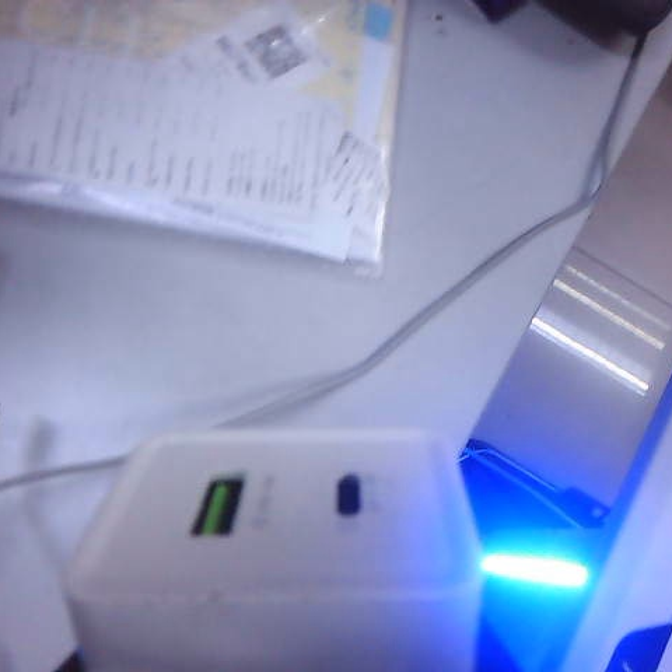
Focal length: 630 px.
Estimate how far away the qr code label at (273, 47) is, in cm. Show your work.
True size ≈ 2.8 cm
Edges: (263, 33), (290, 70)
Size in the image = √((290 − 263)² + (70 − 33)²) = 46 px
Distance from the camera = focal length × true size / size in the image = 630 × 2.8 / 46 = 38.3 cm
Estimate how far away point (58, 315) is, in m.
0.344
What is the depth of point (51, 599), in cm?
31.8
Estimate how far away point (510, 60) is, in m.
0.429
